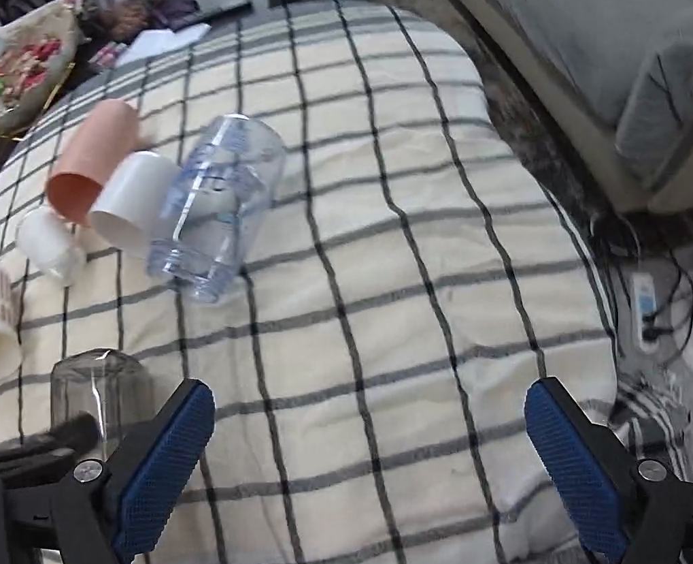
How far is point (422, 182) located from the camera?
12.19 inches

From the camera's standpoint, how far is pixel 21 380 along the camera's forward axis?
0.914 ft

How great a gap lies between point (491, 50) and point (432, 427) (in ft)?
4.07

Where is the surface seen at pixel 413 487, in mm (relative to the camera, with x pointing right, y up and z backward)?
(38, -120, -222)

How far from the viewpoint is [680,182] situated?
1.522ft

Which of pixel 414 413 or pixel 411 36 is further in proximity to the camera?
pixel 411 36

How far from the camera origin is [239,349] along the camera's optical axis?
271 millimetres

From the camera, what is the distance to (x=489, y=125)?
332mm

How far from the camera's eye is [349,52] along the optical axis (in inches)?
15.36

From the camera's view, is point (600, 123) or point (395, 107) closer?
point (395, 107)

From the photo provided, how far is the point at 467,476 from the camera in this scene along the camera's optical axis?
0.22 m

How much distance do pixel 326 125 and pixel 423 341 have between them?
0.674ft

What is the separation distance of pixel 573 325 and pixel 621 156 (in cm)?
45.4

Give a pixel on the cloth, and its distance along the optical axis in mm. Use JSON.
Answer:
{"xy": [432, 345], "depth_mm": 257}

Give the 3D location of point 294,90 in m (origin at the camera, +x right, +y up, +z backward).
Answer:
(-0.052, 0.184, -0.373)

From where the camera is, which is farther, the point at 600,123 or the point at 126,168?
the point at 600,123

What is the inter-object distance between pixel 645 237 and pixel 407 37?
0.72m

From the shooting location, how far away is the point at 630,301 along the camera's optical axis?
2.296 feet
